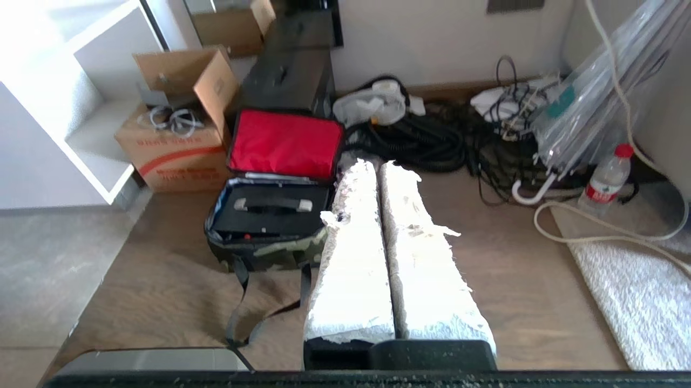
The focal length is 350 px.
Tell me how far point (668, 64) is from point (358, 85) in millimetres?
885

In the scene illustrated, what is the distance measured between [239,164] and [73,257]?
1.842 feet

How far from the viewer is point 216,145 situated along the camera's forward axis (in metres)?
0.983

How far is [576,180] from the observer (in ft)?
3.174

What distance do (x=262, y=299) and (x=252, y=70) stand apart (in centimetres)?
72.6

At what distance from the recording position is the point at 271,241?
759mm

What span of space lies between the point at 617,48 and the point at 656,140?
24.7cm

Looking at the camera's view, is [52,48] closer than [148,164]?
Yes

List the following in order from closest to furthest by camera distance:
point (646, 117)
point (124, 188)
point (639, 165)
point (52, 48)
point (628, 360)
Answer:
point (628, 360) < point (646, 117) < point (52, 48) < point (639, 165) < point (124, 188)

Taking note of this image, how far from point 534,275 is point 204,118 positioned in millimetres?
948

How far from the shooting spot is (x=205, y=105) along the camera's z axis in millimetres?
911

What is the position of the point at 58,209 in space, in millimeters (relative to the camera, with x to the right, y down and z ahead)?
(-947, 43, 1142)

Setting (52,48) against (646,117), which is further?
(52,48)

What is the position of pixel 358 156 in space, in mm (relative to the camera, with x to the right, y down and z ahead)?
(38, -129, 1111)

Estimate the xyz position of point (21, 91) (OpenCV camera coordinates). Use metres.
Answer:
(-0.714, -0.232, 0.766)

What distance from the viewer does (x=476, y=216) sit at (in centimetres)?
94.3

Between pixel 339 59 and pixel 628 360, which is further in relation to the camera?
pixel 339 59

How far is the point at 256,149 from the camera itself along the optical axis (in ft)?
3.076

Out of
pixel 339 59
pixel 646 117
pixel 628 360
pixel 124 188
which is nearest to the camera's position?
pixel 628 360

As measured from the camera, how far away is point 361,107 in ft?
3.687

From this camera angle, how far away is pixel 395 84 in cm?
126.4

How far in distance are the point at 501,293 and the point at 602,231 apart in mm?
325

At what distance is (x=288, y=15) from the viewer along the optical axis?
3.901ft
